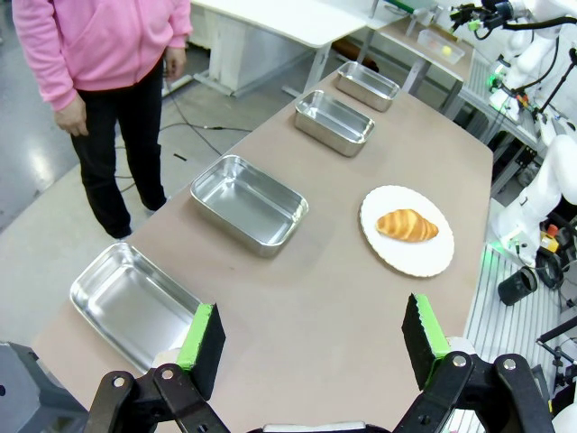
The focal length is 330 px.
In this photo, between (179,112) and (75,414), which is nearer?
(75,414)

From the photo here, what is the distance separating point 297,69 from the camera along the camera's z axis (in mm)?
2650

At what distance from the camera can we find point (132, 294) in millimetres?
454

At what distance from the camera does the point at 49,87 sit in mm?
565

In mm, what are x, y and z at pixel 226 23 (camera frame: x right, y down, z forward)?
(-391, -1261, 1794)

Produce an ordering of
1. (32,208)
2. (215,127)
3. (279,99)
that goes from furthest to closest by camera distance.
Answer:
(279,99), (215,127), (32,208)

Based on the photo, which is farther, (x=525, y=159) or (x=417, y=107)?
(x=525, y=159)

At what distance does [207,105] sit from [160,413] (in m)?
2.245

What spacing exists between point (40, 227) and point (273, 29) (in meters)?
1.455

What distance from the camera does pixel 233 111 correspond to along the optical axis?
2118 millimetres

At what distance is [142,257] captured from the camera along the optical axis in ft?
1.427

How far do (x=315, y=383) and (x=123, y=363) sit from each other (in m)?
0.279

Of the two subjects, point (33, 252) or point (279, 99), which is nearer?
point (33, 252)

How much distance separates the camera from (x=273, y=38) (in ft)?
6.818

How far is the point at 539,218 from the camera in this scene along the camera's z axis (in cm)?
81.0

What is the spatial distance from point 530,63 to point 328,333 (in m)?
1.547

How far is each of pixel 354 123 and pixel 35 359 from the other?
3.925ft

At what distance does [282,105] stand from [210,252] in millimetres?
1953

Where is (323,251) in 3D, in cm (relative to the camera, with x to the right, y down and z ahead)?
(6.3, 5.3, 58.3)

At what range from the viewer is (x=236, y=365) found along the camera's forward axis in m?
0.435

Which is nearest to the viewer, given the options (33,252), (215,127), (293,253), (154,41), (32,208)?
(293,253)

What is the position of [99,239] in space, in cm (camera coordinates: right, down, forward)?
(-91.2, 8.8, 140.2)

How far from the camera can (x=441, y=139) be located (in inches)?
36.00
